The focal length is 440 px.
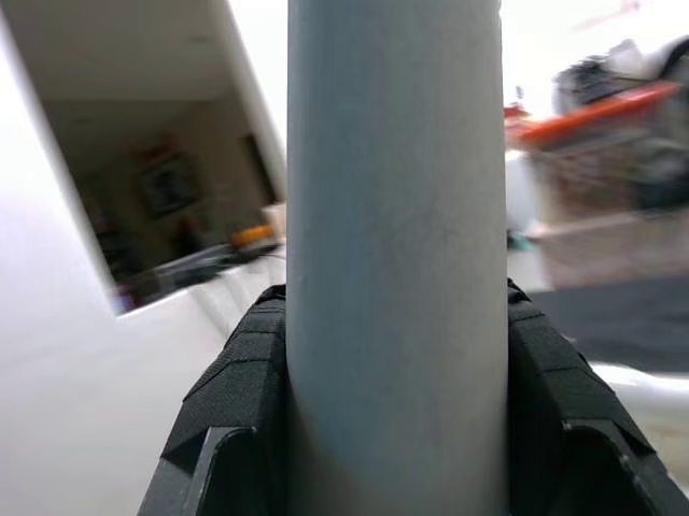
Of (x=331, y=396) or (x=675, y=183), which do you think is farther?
(x=675, y=183)

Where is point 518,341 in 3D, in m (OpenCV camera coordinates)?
(0.028, 0.015, 0.071)

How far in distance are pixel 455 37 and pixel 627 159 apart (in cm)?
101.3

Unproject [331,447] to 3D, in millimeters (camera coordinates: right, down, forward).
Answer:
(-2, 29, 63)

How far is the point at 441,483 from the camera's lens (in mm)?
62

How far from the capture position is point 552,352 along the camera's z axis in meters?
0.068

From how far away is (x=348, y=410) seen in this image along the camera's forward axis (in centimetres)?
6.1

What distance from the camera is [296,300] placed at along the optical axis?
0.223 feet

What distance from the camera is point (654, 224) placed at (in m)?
0.912

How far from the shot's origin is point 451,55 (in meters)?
0.060

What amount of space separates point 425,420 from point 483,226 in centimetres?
2.9

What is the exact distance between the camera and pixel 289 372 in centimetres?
6.9

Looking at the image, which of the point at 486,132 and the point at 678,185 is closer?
the point at 486,132

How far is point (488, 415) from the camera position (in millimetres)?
65

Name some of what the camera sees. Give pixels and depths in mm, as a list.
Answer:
- leg (393, 258): 59 mm

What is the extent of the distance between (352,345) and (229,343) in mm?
26

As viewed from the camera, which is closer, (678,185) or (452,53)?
(452,53)
